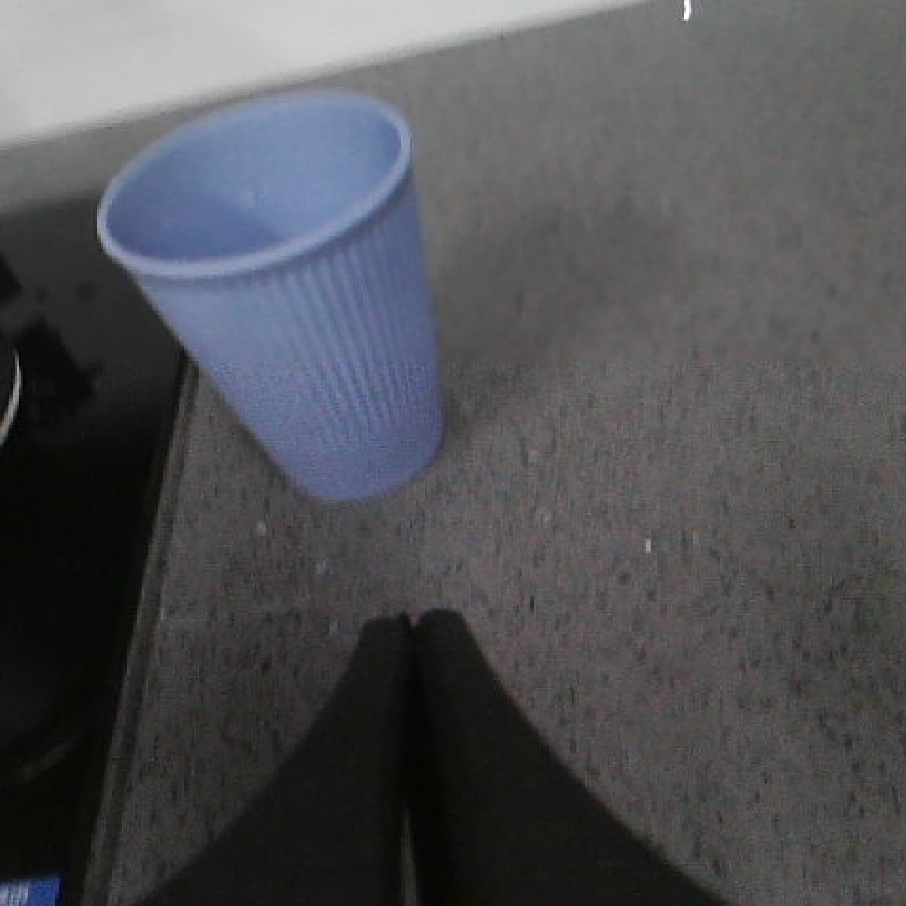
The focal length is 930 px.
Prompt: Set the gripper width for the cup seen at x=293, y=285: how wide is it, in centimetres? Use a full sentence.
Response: To grasp the cup seen at x=293, y=285, the gripper must open about 7.0 centimetres.

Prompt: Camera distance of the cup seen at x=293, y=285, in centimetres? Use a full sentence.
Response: Looking through the camera, the cup seen at x=293, y=285 is about 21.0 centimetres away.

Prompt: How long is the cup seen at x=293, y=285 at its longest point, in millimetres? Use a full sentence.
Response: In the real world, the longest dimension of the cup seen at x=293, y=285 is about 109 millimetres.

